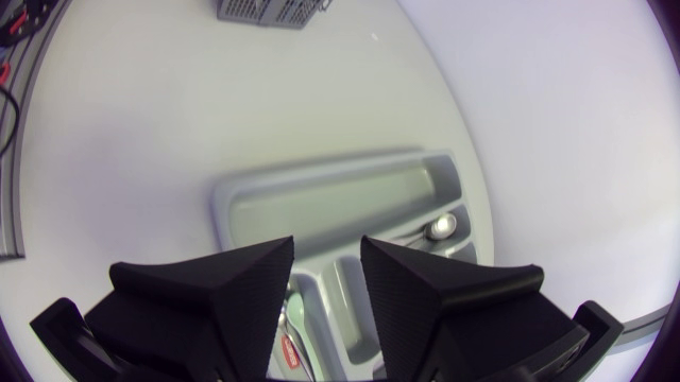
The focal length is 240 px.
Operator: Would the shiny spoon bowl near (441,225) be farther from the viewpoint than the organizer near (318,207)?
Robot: Yes
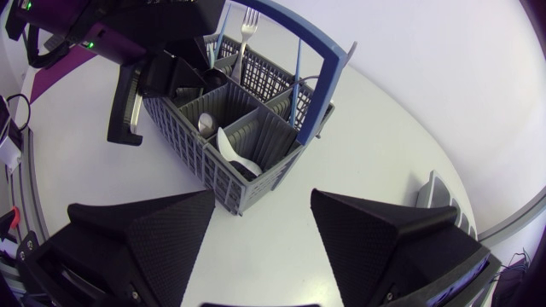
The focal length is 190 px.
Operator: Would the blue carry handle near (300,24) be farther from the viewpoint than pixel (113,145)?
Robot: No
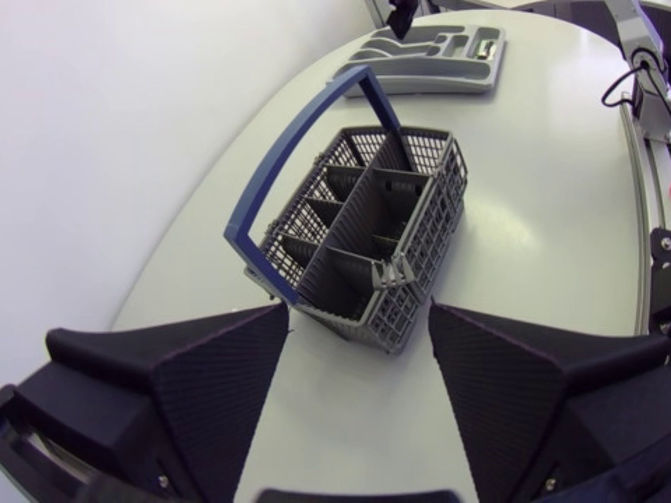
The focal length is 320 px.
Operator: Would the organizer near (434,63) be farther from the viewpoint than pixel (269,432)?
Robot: Yes
